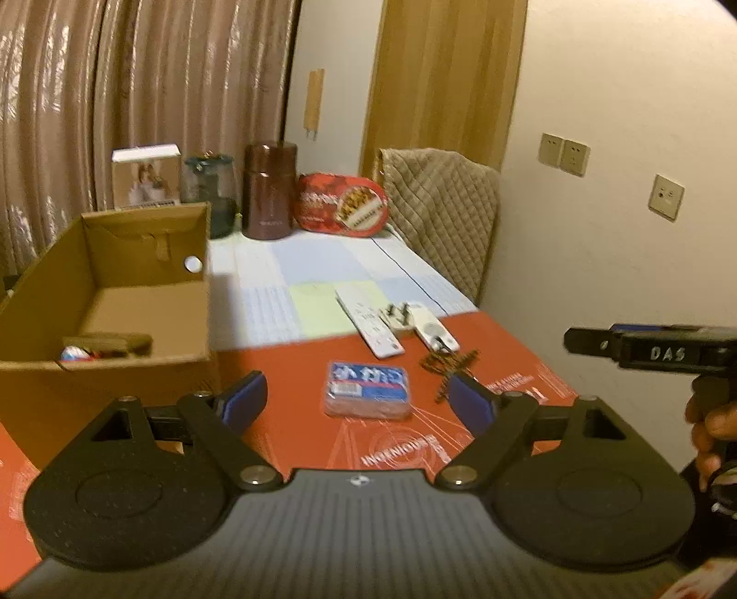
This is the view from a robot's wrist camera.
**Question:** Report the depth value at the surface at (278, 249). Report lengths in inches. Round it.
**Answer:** 26 inches

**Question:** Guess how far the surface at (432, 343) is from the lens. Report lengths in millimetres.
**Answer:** 439 millimetres

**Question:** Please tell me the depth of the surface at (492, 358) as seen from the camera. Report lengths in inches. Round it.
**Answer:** 17 inches

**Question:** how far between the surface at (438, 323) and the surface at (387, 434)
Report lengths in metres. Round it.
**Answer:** 0.21 metres

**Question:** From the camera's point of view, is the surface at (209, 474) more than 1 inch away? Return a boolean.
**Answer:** true

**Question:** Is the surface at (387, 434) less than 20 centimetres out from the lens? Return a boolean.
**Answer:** false

